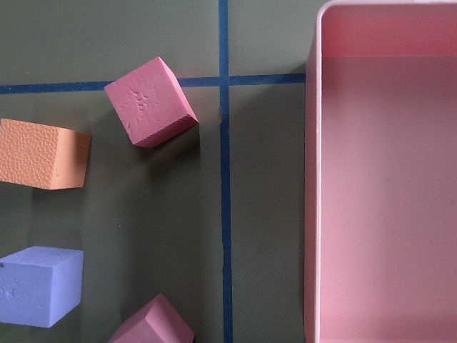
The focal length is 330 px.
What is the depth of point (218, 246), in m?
0.362
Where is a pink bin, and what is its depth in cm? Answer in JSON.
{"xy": [385, 179], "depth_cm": 34.7}
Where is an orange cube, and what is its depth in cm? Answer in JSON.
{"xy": [42, 153], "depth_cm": 31.1}
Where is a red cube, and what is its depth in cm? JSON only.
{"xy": [150, 101], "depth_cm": 30.7}
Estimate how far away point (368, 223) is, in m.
0.348
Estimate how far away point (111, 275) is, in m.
0.370
